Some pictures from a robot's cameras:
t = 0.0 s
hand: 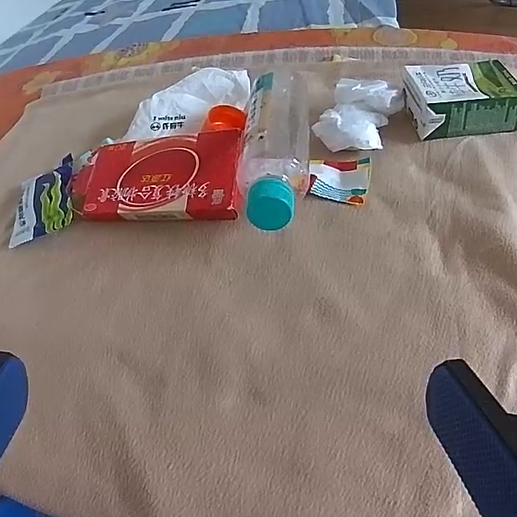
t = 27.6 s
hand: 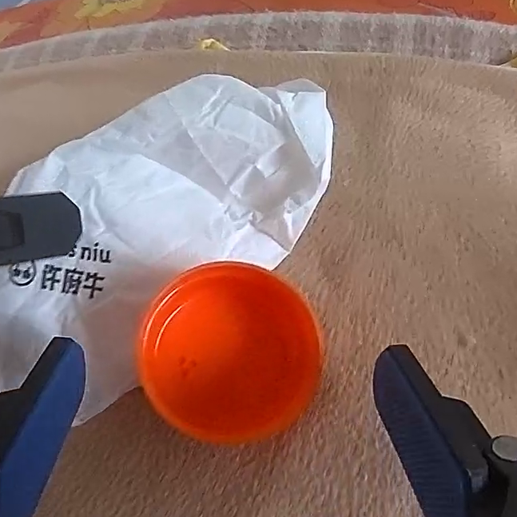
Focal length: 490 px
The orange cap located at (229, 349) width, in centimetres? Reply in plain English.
Somewhere near 4.8 cm.
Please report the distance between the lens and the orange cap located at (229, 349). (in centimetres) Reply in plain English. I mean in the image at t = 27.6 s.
I'd say 12.6 cm.
